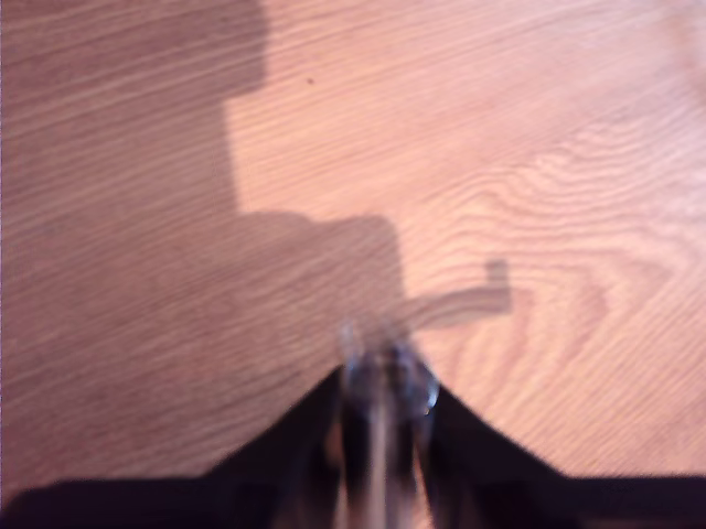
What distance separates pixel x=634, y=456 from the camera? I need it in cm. 18.7 centimeters
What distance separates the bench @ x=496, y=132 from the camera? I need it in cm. 16.8 centimeters
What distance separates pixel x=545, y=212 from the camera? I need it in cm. 17.4 centimeters
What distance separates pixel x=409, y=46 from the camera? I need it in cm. 15.8 centimeters
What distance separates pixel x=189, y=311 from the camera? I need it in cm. 14.1 centimeters
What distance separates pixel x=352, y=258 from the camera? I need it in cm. 15.5 centimeters
